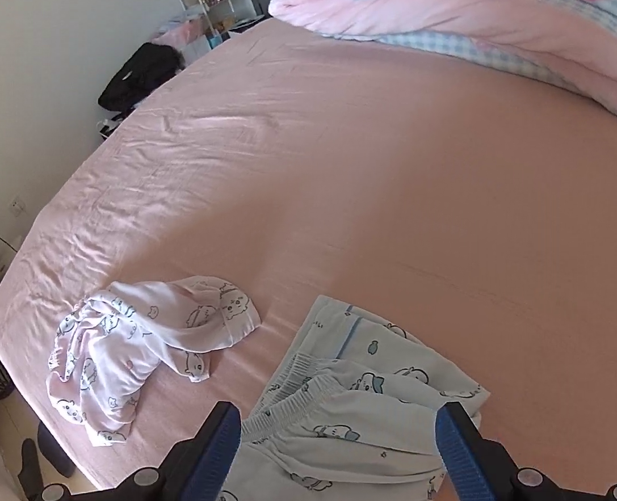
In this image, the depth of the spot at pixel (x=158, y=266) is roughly 42.6 centimeters.
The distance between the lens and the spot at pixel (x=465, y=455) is 7.6 centimeters.
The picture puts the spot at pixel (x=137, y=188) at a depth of 57.8 centimeters.
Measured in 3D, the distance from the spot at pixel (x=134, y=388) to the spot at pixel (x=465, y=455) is 31.8 centimeters.
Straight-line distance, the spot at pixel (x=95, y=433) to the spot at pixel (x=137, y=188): 42.7 centimeters.
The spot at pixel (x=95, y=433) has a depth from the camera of 28.0 centimeters.
